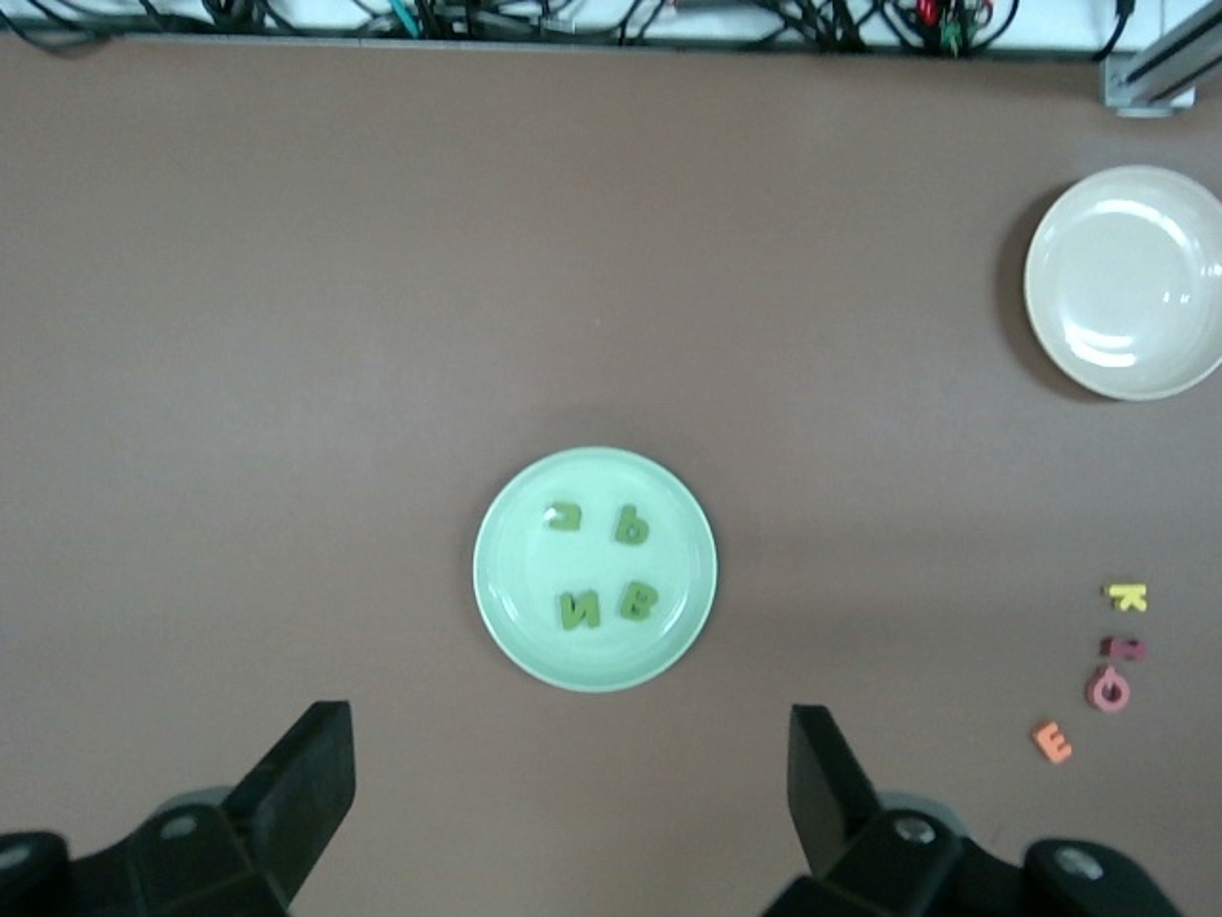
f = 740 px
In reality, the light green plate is twenty centimetres wide.
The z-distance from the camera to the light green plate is sixty-three centimetres.
